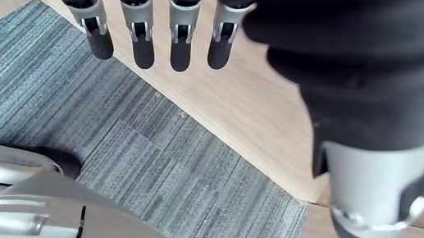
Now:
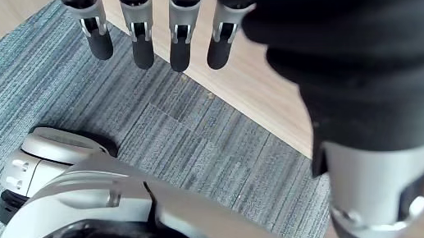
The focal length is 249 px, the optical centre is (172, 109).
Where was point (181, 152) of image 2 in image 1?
[149, 172]
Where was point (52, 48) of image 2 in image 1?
[19, 55]
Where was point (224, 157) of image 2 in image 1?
[192, 179]
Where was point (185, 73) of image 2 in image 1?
[160, 90]
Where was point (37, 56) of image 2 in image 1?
[1, 62]
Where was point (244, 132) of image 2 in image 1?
[215, 154]
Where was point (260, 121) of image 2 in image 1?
[231, 143]
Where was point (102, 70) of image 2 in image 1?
[72, 81]
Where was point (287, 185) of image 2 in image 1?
[254, 211]
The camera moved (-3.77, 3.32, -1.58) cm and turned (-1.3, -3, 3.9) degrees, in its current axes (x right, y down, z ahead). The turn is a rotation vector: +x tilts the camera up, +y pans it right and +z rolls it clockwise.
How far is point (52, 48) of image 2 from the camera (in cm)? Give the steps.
In image 1: (19, 55)
Lens distortion: small
With the camera's turn undone = (19, 55) rotated by (1.3, 3, -3.9) degrees = (32, 61)
Shift in x = 32 - 52 = -20 px
Pixels from centre = 32 - 172 = -140 px
Depth = (focal length · move right - pixels from centre · move ahead) / shift = (249 · (-3.77) - (-140) · (-1.58)) / (-20) = (-938.73 - 221.2) / (-20) = -1159.93 / (-20) = 58.0 cm
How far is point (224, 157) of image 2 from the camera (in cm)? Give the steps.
In image 1: (192, 179)
Lens distortion: small
With the camera's turn undone = (192, 179) rotated by (1.3, 3, -3.9) degrees = (210, 171)
Shift in x = 210 - 224 = -14 px
Pixels from centre = 210 - 172 = 38 px
Depth = (focal length · move right - pixels from centre · move ahead) / shift = (249 · (-3.77) - 38 · (-1.58)) / (-14) = (-938.73 - (-60.04)) / (-14) = -878.69 / (-14) = 62.8 cm
